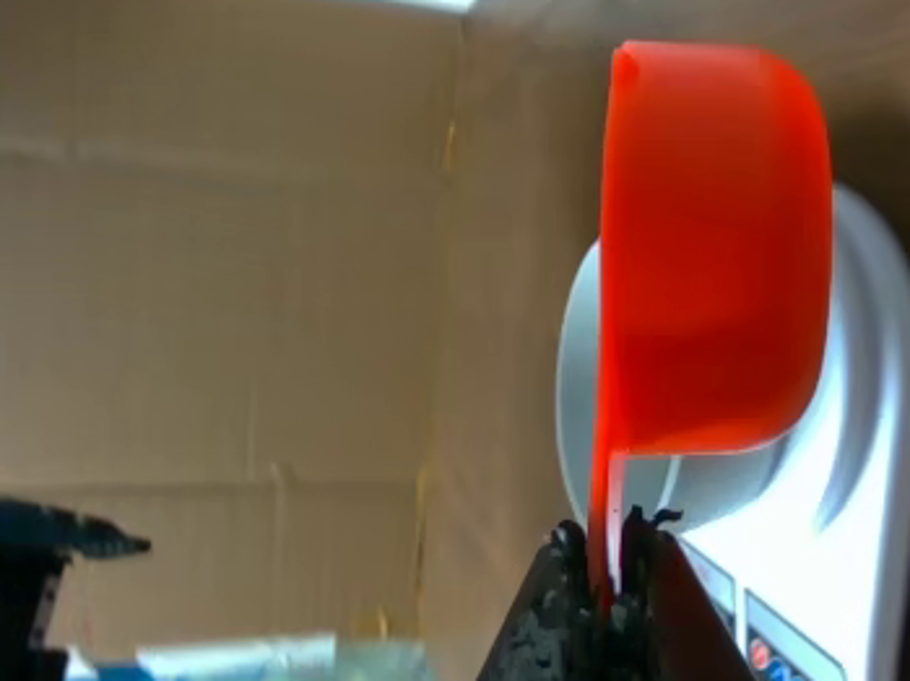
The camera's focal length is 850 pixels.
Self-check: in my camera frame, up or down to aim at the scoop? Up
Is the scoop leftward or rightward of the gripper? Right
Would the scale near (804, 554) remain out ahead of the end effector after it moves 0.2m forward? No
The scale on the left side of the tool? No
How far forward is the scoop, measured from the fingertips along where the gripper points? About 0.033m
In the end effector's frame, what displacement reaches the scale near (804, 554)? 0.077m to the right, 0.135m down, 0.162m forward
